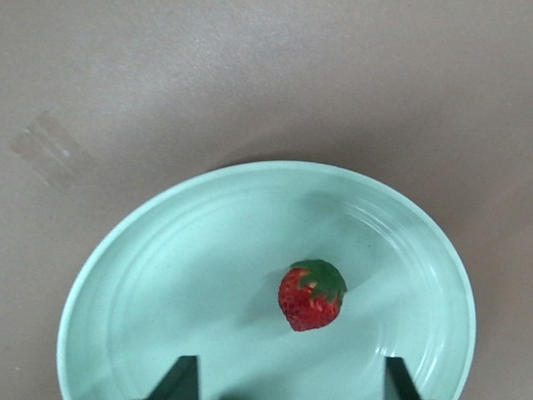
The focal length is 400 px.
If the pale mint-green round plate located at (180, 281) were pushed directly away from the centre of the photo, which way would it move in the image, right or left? Left
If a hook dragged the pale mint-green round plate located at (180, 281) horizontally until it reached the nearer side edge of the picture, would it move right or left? Left
